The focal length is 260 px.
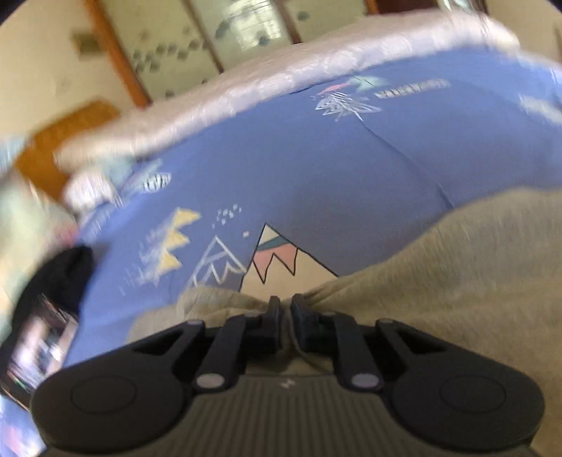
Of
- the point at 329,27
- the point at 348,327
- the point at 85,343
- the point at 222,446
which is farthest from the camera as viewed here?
the point at 329,27

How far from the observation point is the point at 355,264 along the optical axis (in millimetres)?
182

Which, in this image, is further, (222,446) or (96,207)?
(96,207)

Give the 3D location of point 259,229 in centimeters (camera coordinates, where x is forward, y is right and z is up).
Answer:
(25.6, -2.9, 1.3)

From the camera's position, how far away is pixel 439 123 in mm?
279

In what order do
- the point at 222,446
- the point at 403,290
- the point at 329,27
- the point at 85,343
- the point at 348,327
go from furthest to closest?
1. the point at 329,27
2. the point at 85,343
3. the point at 403,290
4. the point at 348,327
5. the point at 222,446

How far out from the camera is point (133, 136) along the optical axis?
78.0cm

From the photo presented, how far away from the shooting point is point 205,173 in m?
0.437

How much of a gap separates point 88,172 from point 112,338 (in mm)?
723

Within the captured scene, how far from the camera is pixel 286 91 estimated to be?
26.56 inches

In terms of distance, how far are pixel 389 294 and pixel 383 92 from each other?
1.496 feet

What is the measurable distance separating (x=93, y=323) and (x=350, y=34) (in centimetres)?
119.2

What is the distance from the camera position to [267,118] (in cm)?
54.8

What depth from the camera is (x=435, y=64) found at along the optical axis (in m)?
0.492

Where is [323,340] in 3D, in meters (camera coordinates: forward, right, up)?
(0.098, 0.014, -0.039)

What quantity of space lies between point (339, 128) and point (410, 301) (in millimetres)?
313

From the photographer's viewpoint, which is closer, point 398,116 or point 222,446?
point 222,446

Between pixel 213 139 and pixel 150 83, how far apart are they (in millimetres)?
1643

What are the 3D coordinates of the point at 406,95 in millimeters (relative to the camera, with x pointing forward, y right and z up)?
(387, 213, 265)

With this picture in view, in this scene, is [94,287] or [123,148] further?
[123,148]

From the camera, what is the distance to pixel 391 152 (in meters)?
0.268

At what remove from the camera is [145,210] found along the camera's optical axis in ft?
1.443

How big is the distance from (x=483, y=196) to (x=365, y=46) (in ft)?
2.236
